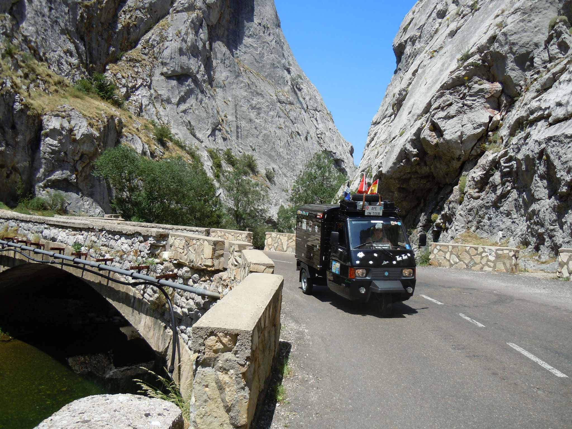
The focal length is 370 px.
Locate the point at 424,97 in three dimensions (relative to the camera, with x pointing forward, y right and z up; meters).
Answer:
(25.27, 9.49, 8.03)

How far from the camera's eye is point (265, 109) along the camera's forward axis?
198ft

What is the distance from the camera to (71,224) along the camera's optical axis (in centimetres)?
1055

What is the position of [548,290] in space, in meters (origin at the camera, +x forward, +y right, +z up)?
(10.58, 7.53, -2.17)

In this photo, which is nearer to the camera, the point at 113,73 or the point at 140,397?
the point at 140,397

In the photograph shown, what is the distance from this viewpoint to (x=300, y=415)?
4020 mm

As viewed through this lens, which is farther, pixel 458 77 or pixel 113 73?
pixel 113 73

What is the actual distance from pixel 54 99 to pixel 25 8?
1037 centimetres

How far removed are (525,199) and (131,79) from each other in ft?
140

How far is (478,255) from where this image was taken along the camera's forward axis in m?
14.9

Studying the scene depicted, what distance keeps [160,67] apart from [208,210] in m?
29.6

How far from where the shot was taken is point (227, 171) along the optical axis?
41.7 meters

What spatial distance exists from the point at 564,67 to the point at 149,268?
66.3 ft

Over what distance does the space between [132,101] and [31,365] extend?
36.9 m

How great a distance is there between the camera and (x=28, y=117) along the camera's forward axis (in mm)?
26391

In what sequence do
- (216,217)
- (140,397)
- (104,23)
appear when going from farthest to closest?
(104,23), (216,217), (140,397)

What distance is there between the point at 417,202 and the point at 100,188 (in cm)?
2473

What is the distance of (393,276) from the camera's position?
8078mm

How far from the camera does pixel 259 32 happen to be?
6506cm

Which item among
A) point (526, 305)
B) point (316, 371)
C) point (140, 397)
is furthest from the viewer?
point (526, 305)

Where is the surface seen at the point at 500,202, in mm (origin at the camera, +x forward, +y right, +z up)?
(19094, 11066, 599)

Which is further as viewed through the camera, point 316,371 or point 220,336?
point 316,371

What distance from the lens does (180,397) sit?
6438 mm
